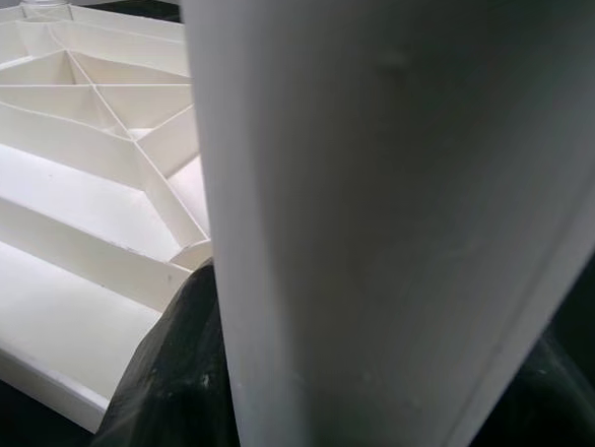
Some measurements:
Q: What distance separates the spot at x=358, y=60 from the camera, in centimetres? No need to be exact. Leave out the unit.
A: 4
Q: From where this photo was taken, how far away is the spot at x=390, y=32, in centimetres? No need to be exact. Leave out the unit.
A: 4
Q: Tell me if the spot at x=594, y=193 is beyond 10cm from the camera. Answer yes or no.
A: No
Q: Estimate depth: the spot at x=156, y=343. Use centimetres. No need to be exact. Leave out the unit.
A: 6
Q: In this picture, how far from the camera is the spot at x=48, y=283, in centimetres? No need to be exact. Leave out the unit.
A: 17
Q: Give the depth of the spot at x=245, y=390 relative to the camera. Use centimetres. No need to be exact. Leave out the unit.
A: 6
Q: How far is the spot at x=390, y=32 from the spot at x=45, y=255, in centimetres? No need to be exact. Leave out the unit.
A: 18
